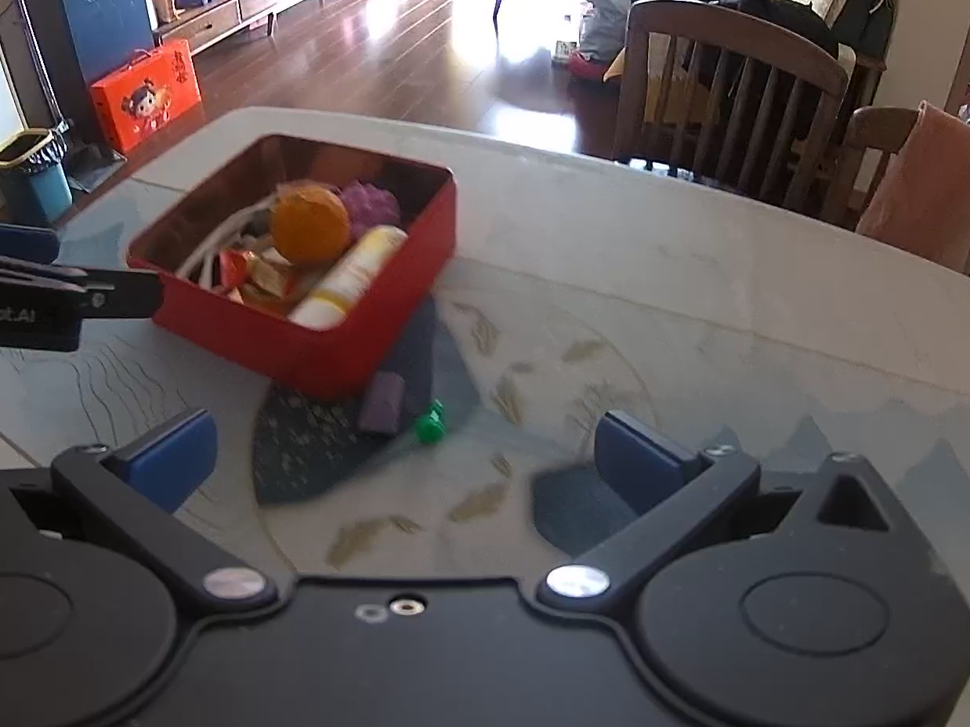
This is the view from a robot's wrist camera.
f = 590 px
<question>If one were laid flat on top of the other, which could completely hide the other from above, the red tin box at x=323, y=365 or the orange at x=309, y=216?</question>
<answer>the red tin box</answer>
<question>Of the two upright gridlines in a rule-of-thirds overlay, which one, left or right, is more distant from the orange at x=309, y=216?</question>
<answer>right</answer>
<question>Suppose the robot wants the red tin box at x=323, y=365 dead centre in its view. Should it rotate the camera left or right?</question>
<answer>left</answer>
